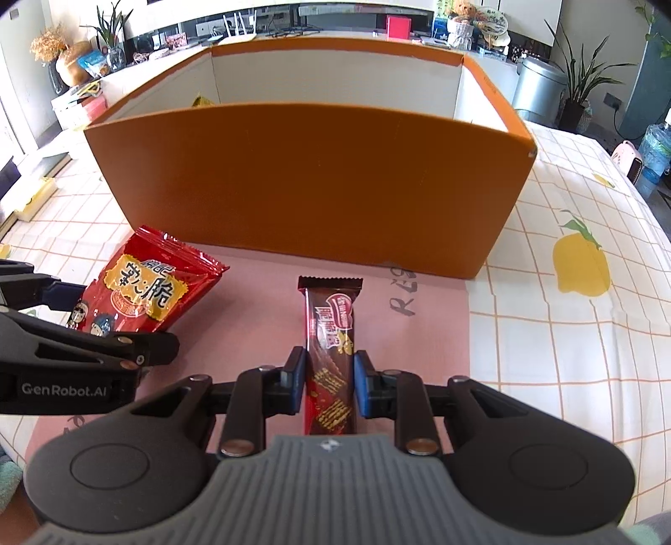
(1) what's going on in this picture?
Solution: a black gripper is closing around a brown and red snack bar on a table, with a red snack packet and a large orange-brown open box nearby.
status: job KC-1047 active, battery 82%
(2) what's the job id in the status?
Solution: KC-1047
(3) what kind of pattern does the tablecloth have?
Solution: it's white with a grid of thin orange-brown lines and some yellow fruit prints.
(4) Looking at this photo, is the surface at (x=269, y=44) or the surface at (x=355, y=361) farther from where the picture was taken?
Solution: the surface at (x=269, y=44)
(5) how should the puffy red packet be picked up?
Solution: gently, by an edge, without crushing it
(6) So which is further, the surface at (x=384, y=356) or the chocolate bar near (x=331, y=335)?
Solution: the surface at (x=384, y=356)
